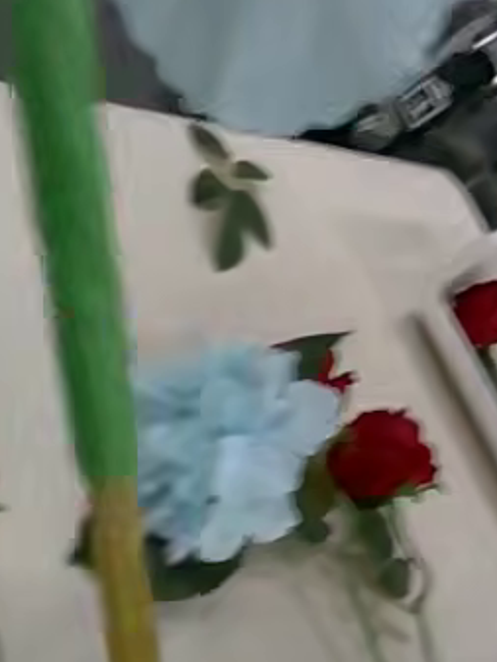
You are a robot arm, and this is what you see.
[request] What is the depth value of the point at (409, 490)?
[A] 552 millimetres [B] 393 millimetres [C] 773 millimetres [D] 1084 millimetres
[reply] A
[request] Distance of the point at (401, 226) from the lens?
[A] 961 millimetres [B] 616 millimetres
[reply] A
[request] I'd like the distance from the camera to the point at (254, 215).
[A] 367 millimetres [B] 696 millimetres
[reply] B
[request] Which is at less depth: the point at (474, 14) or the point at (450, 167)?
[A] the point at (450, 167) [B] the point at (474, 14)
[reply] B
[request] does the camera sit more than 200 millimetres from the point at (201, 535)
[A] Yes [B] No
[reply] A
